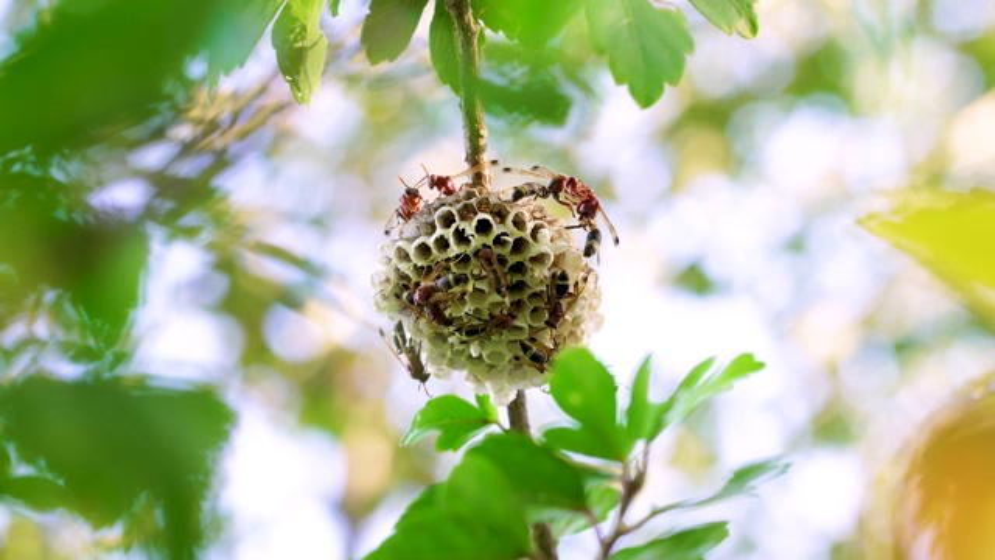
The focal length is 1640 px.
Depth check: is the wasp at (568, 199) in front of the green leaf at (736, 484) from the camera's point of view? Answer: no
Point (590, 402) is how far from the camera? Answer: about 29.9 cm
depth check: point (605, 406) vs point (142, 87), which is farther Answer: point (605, 406)
Where along the depth axis is point (106, 469), counting from the camera? Answer: about 20.4 cm
how far away is the green leaf at (736, 484) from the wasp at (568, 199) Answer: about 11.0 cm
